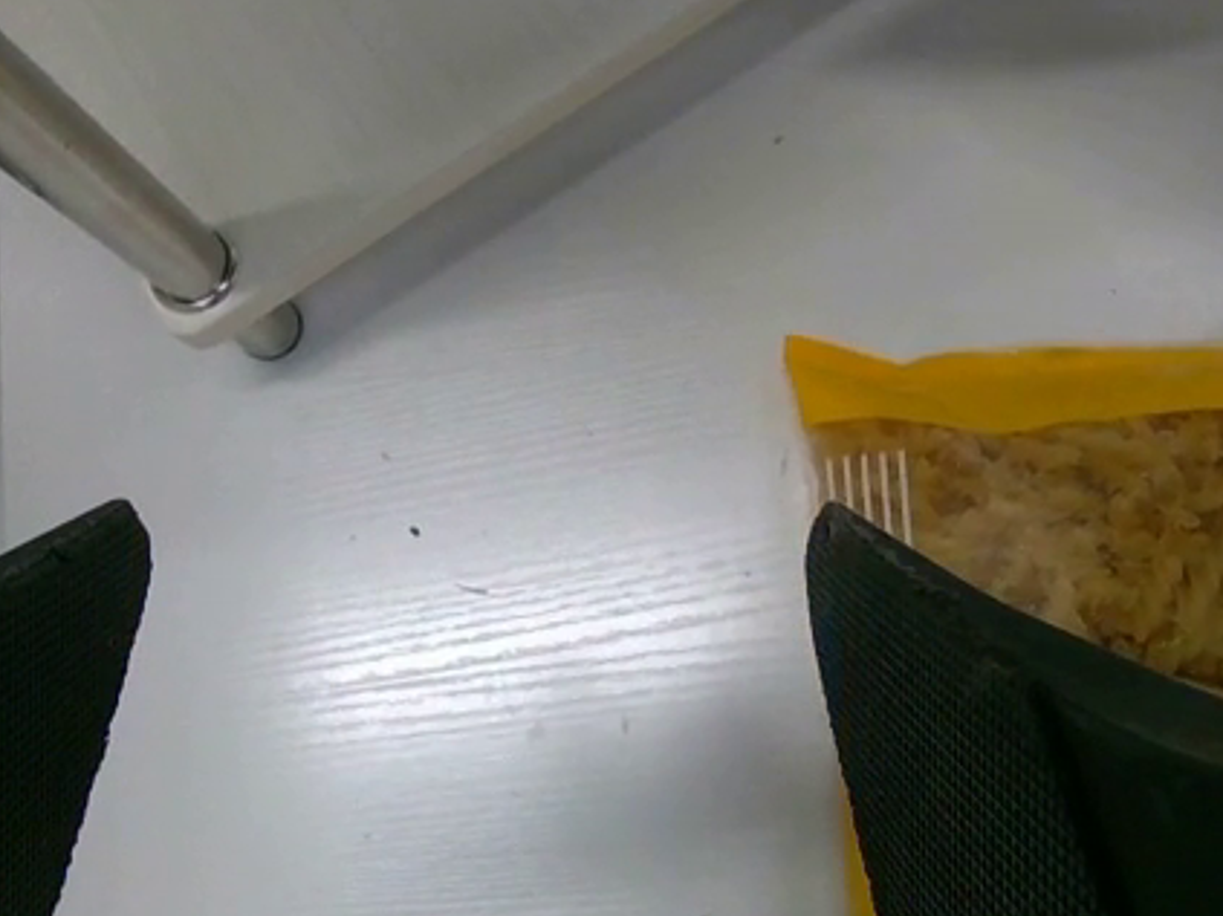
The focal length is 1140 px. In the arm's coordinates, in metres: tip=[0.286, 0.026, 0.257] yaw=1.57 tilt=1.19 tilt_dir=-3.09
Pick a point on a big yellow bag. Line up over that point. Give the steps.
Big yellow bag: pixel (1123, 501)
Where the gripper would land: (607, 657)
Offset right in the picture ≈ 0.157 m
Offset up in the picture ≈ 0.041 m
Picture right, in the arm's axes = (cos(yaw), sin(yaw)) = (cos(1.57), sin(1.57)) = (0.001, 1.000)
Picture up, in the arm's axes = (-sin(yaw), cos(yaw)) = (-1.000, 0.001)
Move = offset right · picture right + offset up · picture up = 0.157 · (0.001, 1.000) + 0.041 · (-1.000, 0.001) = (-0.041, 0.157) m
Target = tip + move = (0.286, 0.026) + (-0.041, 0.157) = (0.245, 0.183) m
Distance to move = √((-0.041)² + 0.157²) = 0.162 m
Lined up before moving (within 0.02 m)? 0.162 ≥ 0.02, so no
